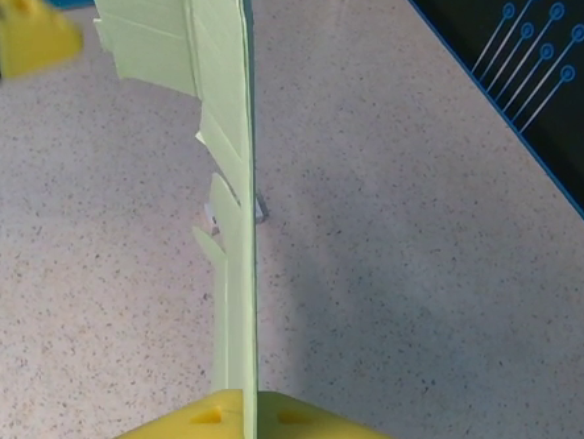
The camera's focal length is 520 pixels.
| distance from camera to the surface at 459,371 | 19.1 inches |
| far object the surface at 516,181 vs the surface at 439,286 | The surface at 516,181 |
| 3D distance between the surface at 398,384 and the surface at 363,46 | 17.6 inches |
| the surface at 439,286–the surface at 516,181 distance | 7.0 inches |
